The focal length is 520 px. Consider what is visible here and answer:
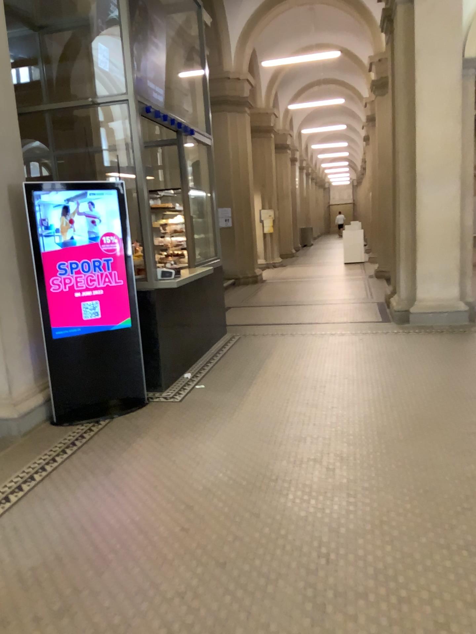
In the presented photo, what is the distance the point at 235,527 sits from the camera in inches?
98.9

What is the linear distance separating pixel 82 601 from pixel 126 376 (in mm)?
2439

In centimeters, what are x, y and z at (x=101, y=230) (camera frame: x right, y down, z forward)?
(-108, -67, 413)

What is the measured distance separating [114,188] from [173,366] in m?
1.70

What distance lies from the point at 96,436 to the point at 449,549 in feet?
7.99

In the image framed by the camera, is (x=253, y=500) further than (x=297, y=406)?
No

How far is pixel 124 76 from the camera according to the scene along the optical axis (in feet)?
13.7

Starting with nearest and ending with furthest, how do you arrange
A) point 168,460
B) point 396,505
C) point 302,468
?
point 396,505 < point 302,468 < point 168,460

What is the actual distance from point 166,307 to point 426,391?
2330 mm

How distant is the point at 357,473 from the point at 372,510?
39 centimetres

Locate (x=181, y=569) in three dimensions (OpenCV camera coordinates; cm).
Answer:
(-25, 108, 223)

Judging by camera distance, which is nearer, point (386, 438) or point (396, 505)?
point (396, 505)

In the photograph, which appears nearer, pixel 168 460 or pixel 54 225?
pixel 168 460

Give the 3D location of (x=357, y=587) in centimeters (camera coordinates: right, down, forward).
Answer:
(46, 107, 206)

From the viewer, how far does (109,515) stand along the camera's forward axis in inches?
106

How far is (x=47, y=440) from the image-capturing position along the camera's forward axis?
12.3 feet

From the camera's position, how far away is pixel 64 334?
4055mm

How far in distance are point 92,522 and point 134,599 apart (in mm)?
657

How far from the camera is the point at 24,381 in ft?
13.2

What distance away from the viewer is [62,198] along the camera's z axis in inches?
155

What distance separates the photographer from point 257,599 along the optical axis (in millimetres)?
2027

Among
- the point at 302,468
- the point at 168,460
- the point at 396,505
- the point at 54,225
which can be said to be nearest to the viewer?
the point at 396,505

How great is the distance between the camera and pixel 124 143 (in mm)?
4316
